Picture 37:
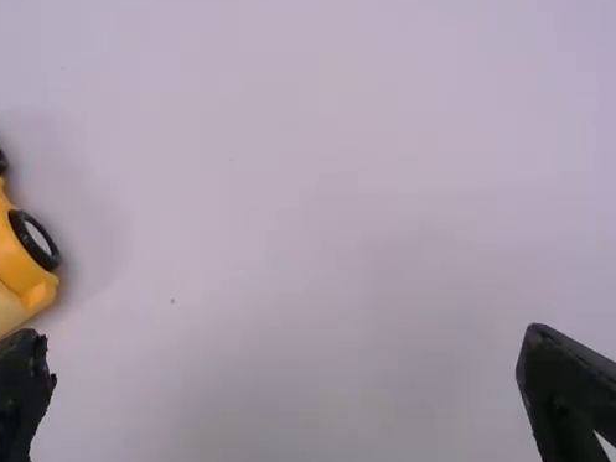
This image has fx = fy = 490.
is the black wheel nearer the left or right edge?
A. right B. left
B
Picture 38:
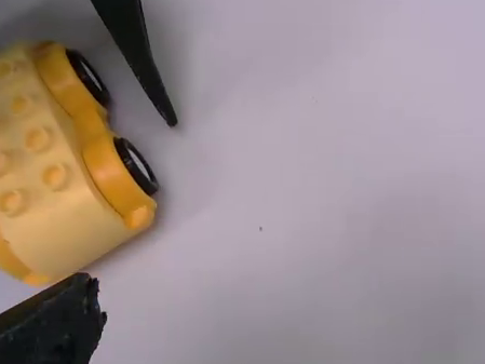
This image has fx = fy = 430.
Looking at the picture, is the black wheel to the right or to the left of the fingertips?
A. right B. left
B
